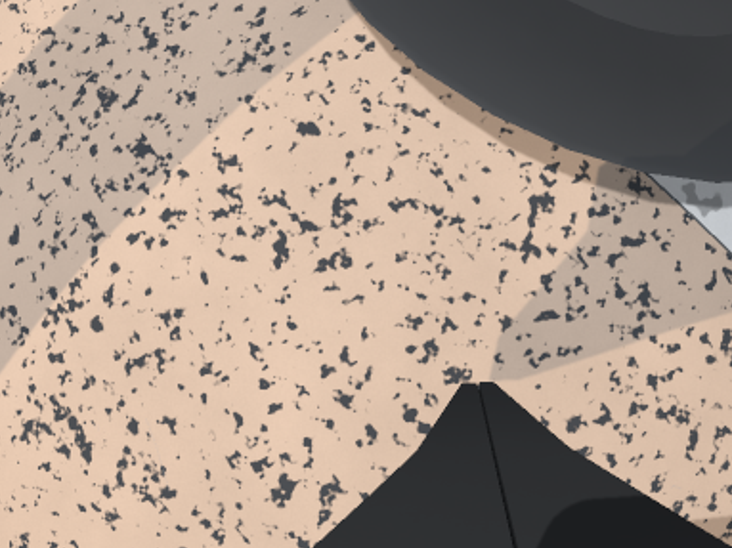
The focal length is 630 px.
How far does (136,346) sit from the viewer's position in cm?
18.4

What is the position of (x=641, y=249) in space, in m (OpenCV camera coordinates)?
(0.081, -0.008, 0.174)

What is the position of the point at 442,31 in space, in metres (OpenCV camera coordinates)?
(0.021, -0.069, 0.169)

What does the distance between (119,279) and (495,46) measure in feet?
0.433

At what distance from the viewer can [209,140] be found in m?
0.189

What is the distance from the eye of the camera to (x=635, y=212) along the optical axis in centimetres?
17.6

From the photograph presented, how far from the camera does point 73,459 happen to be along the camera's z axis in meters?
0.181

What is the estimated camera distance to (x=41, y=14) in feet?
0.663

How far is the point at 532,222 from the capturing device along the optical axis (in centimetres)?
17.8

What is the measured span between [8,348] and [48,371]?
0.060 ft

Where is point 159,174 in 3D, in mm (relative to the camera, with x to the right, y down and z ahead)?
(-65, -31, 189)

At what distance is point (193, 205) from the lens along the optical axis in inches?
7.37

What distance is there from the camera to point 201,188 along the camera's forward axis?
0.188m

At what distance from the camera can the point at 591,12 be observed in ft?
0.584

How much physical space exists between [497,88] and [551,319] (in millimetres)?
67
